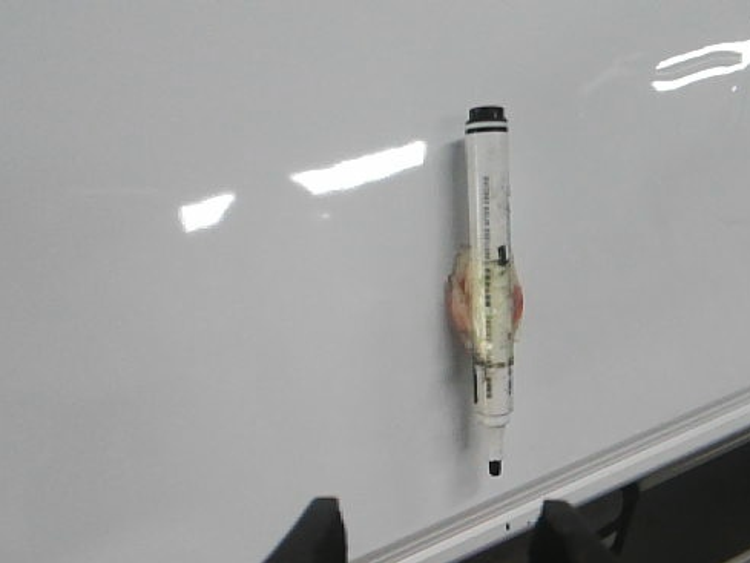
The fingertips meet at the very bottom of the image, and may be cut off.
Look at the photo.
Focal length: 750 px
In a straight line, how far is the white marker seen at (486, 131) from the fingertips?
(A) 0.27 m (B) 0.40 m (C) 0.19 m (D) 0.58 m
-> (C)
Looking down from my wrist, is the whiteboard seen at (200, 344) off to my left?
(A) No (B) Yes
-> (B)
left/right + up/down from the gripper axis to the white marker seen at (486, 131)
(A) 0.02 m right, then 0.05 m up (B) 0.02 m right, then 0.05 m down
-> (A)
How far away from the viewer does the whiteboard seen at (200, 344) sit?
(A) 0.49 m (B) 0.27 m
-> (B)
